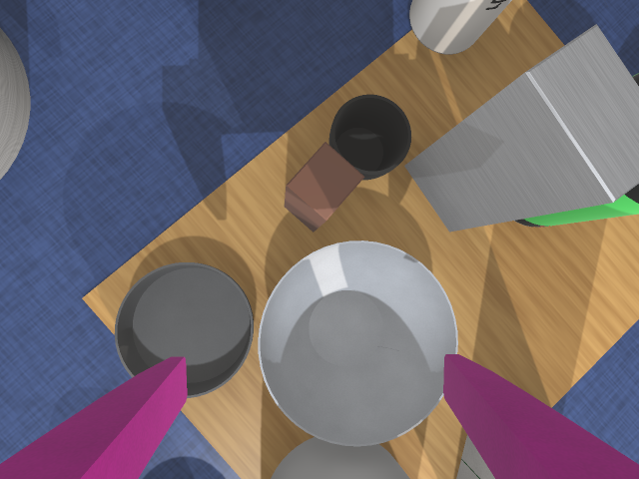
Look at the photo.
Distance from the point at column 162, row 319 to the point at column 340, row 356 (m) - 0.116 meters
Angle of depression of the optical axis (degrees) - 83°
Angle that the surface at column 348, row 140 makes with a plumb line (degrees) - 90°
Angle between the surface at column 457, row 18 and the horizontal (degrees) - 90°
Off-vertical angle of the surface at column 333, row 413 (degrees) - 31°
